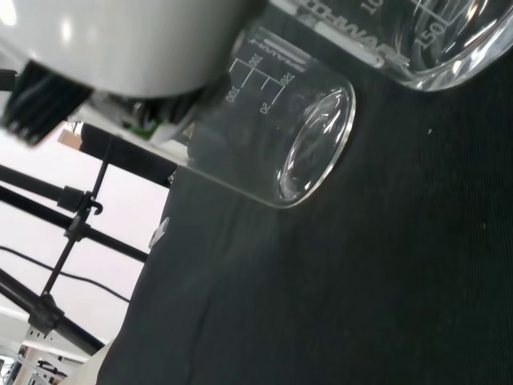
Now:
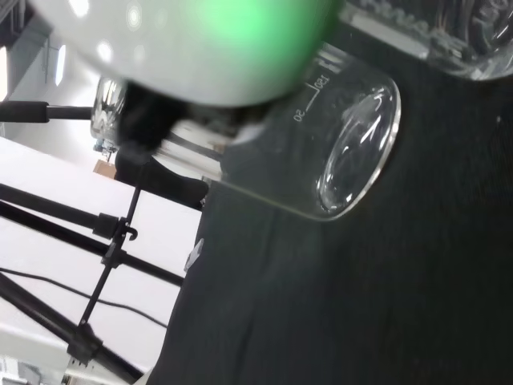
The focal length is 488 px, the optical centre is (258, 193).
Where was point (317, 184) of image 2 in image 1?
[278, 174]
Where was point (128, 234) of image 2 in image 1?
[93, 208]
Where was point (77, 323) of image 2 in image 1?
[39, 294]
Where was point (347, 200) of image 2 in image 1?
[305, 188]
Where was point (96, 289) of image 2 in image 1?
[59, 262]
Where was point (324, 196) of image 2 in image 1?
[283, 185]
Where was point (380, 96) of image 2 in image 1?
[338, 96]
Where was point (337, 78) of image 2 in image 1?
[301, 76]
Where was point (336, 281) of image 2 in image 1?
[288, 263]
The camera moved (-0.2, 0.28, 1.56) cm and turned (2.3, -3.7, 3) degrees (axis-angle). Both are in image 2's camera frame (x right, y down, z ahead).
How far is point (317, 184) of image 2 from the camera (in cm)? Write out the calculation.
Same point in image 1: (278, 174)
Lens distortion: small
With the camera's turn undone = (278, 174) rotated by (-2.3, 3.7, -3) degrees = (309, 192)
Shift in x = 309 − 317 = -8 px, too small to triangulate
Depth ≈ 20.9 cm
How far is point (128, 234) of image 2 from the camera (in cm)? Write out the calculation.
Same point in image 1: (93, 208)
Lens distortion: small
With the camera's turn undone = (93, 208) rotated by (-2.3, 3.7, -3) degrees = (129, 235)
Shift in x = 129 − 128 = 1 px, too small to triangulate
Depth ≈ 70.7 cm
